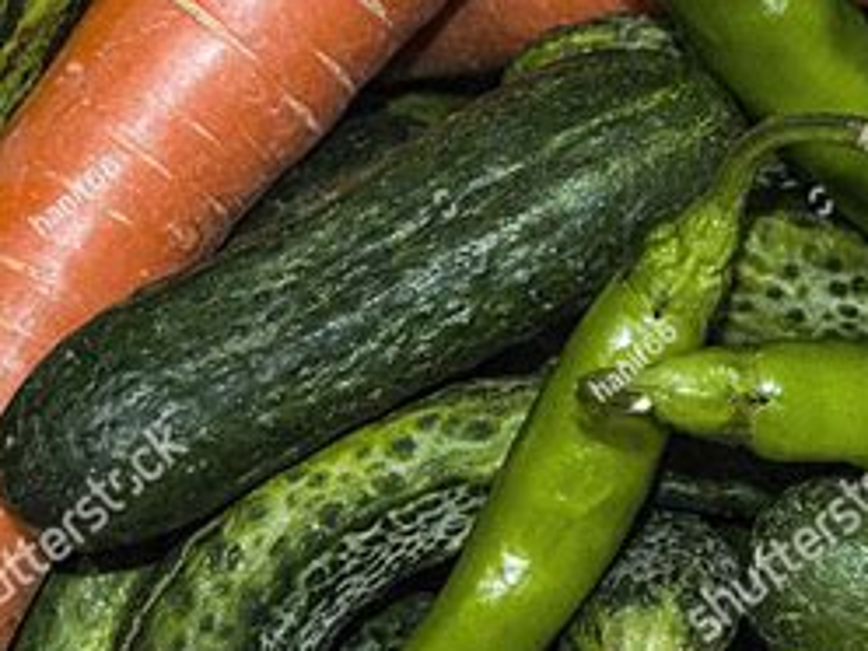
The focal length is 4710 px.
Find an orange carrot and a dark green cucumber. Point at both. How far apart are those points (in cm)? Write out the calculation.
Orange carrot: at (253, 50), depth ≈ 68.0 cm
Dark green cucumber: at (376, 288), depth ≈ 64.4 cm
Offset across the image ≈ 3.9 cm
Depth offset = 68.0 - 64.4 = 3.6 cm
Total distance = √(offset across the image² + depth offset²) = √(3.9² + 3.6²) = 5.3 cm
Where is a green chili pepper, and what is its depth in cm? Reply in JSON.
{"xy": [792, 19], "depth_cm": 64.4}
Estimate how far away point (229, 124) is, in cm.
68.2
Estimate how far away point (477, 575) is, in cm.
63.7
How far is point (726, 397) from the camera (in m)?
0.620
